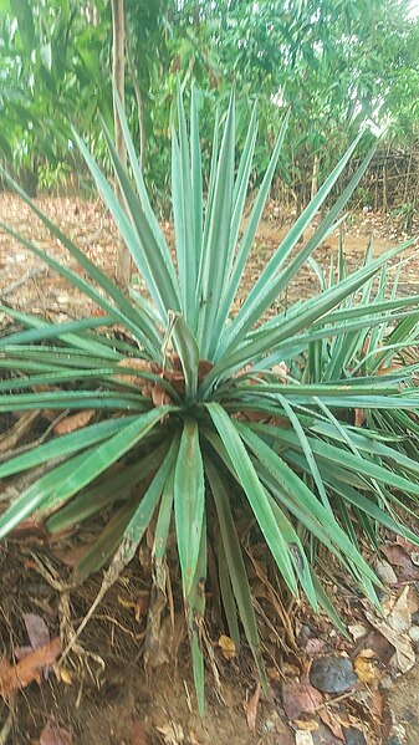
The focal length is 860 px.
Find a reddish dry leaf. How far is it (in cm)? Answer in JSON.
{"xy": [253, 709], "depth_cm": 127.2}
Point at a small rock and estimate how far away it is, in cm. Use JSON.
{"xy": [332, 674], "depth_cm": 135.2}
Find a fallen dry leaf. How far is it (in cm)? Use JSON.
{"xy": [395, 642], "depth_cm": 144.1}
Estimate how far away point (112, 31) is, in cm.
166.4
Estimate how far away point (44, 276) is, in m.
1.720
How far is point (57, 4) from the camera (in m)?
1.605
